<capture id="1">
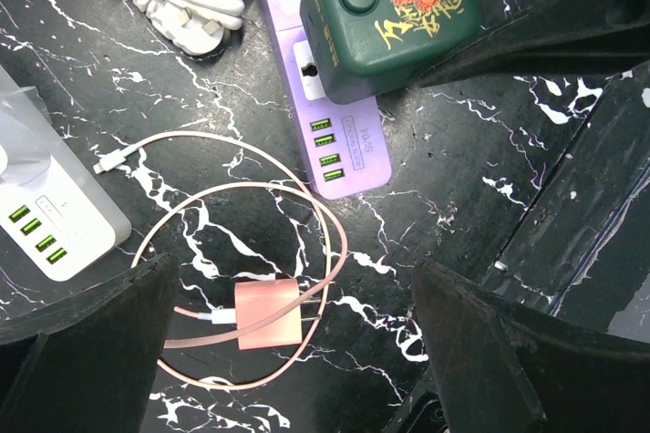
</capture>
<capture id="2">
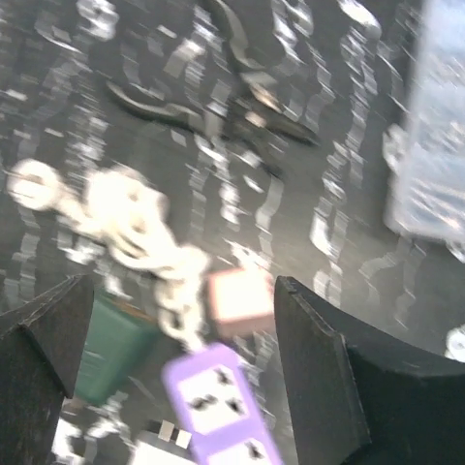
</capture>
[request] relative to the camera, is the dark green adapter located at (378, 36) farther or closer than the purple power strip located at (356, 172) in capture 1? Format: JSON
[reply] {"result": "closer"}
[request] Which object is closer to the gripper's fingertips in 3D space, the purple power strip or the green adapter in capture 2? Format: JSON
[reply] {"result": "green adapter"}
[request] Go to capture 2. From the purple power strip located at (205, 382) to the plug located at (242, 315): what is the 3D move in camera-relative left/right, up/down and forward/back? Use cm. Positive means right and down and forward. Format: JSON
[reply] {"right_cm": 2.5, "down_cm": -4.2, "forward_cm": 1.0}
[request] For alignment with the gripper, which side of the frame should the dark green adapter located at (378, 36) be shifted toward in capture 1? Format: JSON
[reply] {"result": "left"}
